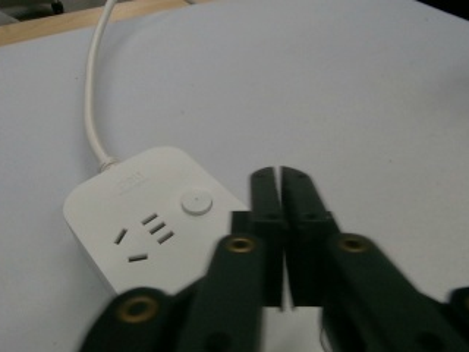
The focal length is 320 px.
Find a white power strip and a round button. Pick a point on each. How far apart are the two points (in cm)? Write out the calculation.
White power strip: at (148, 211), depth: about 14.7 cm
Round button: at (195, 201), depth: about 15.1 cm
Offset across the image: about 2.2 cm
Depth offset = 15.1 - 14.7 = 0.4 cm
Total distance = sqrt(offset across the image^2 + depth offset^2) = sqrt(2.2^2 + 0.4^2) = 2.2 cm
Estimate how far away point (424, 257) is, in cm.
17.8
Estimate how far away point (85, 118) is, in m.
0.202
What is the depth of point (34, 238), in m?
0.166
